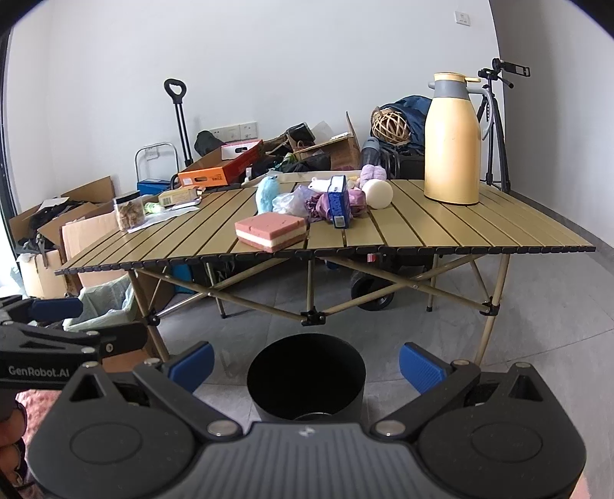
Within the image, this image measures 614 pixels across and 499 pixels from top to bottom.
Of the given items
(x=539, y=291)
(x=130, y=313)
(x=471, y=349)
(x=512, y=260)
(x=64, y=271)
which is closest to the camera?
(x=64, y=271)

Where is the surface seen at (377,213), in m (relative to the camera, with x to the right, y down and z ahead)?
(0.135, -0.124, 0.544)

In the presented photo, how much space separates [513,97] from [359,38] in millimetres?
2096

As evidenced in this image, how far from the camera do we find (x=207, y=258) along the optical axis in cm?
43.5

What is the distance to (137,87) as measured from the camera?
1164 mm

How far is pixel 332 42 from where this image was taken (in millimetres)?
1076

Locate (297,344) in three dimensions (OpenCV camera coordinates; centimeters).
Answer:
(-2.4, 14.2, 59.4)

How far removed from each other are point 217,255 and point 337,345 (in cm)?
30.2

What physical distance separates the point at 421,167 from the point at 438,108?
0.523m

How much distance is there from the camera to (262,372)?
55.2 cm

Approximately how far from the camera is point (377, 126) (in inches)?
46.69

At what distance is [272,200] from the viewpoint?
1.640ft

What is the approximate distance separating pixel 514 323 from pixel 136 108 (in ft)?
7.188

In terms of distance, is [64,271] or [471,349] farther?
[471,349]

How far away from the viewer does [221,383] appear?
827mm

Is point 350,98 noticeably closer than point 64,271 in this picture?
No

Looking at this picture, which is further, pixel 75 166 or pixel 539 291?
pixel 75 166

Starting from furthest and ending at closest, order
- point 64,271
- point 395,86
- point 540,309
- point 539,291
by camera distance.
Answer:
point 395,86 → point 539,291 → point 540,309 → point 64,271

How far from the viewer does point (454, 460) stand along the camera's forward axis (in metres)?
0.042

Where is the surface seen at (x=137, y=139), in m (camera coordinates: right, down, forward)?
(-1.009, -0.814, 1.321)

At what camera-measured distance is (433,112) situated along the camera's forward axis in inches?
21.12

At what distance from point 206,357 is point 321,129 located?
1.307 meters

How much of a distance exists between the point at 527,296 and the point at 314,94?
141.5 cm
